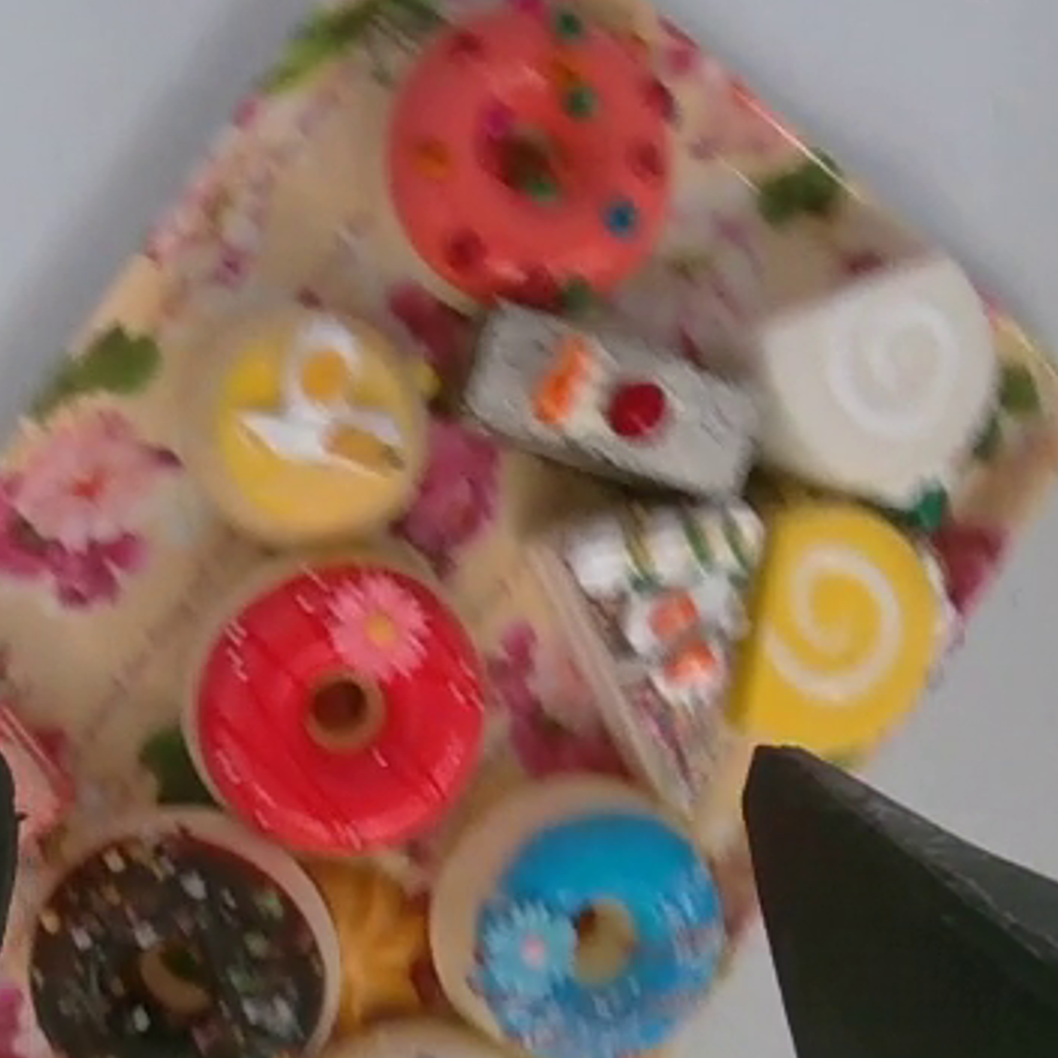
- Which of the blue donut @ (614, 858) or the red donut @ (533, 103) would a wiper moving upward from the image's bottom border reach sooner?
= the blue donut
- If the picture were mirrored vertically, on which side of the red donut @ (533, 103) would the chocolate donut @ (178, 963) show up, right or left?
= left
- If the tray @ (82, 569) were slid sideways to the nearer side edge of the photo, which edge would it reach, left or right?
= left
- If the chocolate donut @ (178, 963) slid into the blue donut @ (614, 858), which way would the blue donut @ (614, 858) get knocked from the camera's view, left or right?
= right
